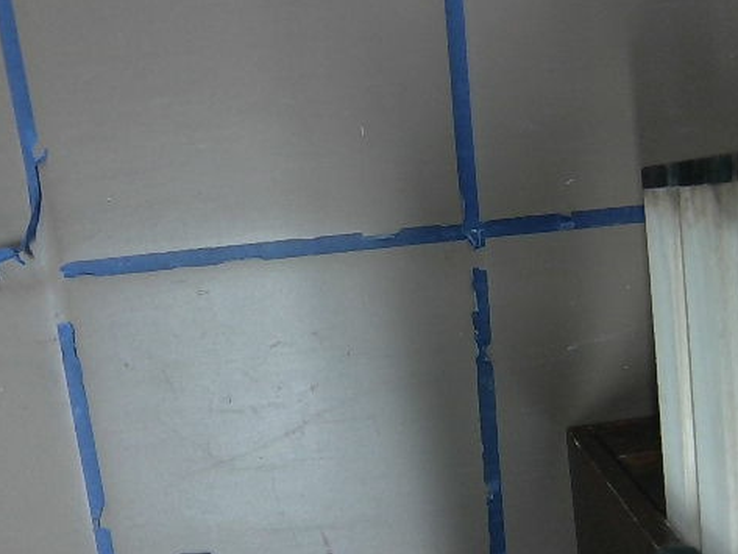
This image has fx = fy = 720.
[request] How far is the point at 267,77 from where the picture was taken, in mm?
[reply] 404
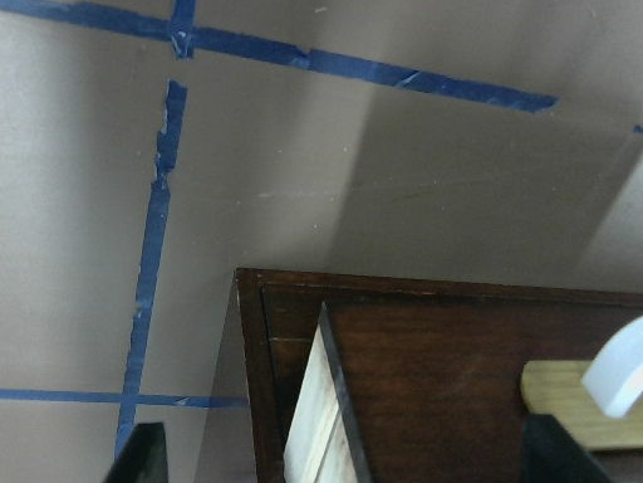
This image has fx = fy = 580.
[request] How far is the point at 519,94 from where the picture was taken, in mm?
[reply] 288
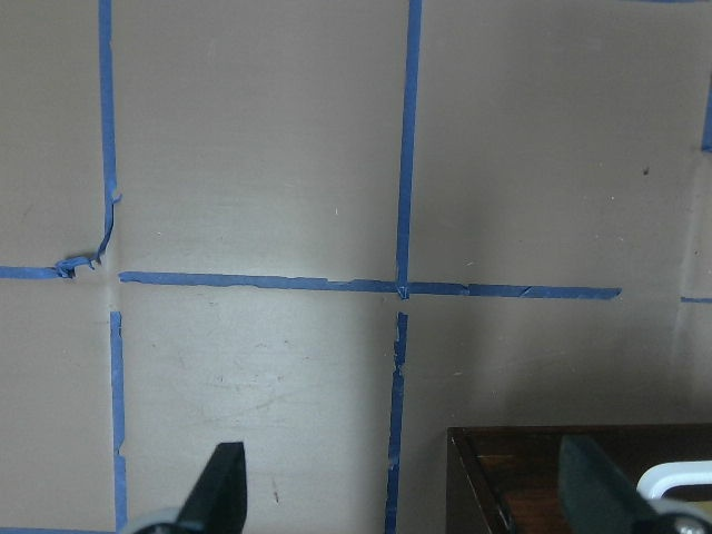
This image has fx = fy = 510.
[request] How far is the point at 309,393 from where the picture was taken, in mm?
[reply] 449
